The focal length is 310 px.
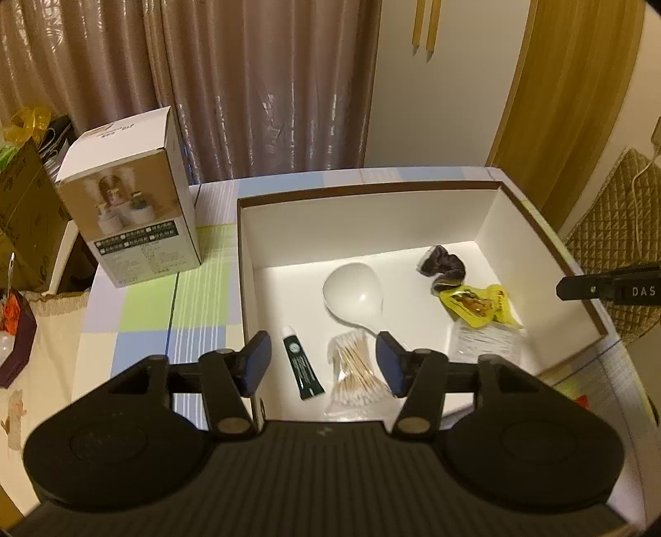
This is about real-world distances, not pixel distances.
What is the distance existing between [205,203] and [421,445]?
495mm

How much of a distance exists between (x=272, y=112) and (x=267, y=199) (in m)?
1.143

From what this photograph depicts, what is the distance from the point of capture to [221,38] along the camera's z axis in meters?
0.927

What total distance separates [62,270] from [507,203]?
123.2cm

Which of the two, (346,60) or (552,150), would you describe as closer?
(552,150)

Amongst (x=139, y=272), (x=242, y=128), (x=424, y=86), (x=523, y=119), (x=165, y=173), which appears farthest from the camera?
(x=242, y=128)

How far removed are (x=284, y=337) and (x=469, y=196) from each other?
11.38 inches

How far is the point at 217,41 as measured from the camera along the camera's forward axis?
3.050 ft

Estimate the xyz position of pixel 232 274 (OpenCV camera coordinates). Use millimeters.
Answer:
(-119, 16, 390)

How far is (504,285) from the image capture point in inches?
15.15

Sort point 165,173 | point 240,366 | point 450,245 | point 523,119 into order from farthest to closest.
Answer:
point 523,119 > point 450,245 > point 165,173 > point 240,366

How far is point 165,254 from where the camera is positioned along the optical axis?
1.154ft

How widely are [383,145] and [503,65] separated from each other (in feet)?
2.465

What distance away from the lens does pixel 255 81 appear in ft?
3.742

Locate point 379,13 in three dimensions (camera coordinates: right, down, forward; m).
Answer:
(0.220, -0.992, 0.914)

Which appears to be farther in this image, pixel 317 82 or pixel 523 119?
pixel 317 82

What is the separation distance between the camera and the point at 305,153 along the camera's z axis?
4.786 feet

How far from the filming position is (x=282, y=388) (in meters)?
0.295

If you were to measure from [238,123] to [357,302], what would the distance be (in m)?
1.222

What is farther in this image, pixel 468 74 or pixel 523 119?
pixel 468 74

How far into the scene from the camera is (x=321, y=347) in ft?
1.076

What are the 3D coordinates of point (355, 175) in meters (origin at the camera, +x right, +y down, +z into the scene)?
(0.057, -0.157, 0.542)

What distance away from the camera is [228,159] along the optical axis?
1358 millimetres
